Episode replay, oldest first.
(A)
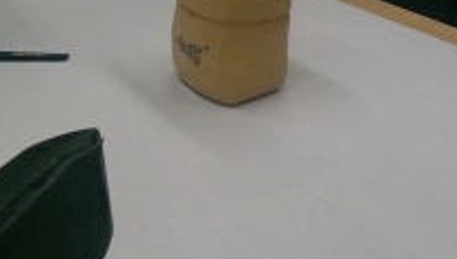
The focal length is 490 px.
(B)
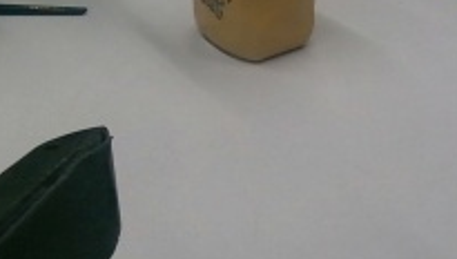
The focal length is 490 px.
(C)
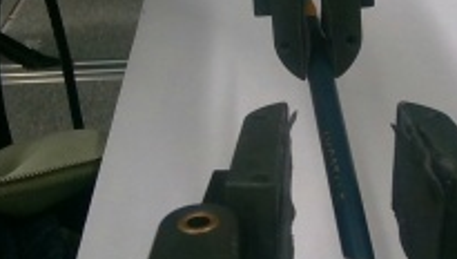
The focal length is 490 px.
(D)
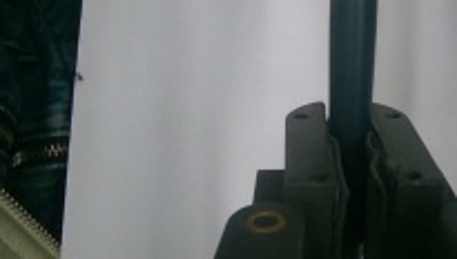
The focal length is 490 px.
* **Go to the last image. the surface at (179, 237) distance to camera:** 0.183 m
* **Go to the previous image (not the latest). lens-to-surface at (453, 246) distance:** 0.071 m
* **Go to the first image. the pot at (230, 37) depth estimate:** 0.299 m
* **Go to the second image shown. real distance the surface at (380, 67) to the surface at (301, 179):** 0.121 m
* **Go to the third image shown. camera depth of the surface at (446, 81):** 0.249 m
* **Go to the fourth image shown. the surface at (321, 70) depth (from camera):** 0.182 m
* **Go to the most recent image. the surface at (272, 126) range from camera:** 0.183 m
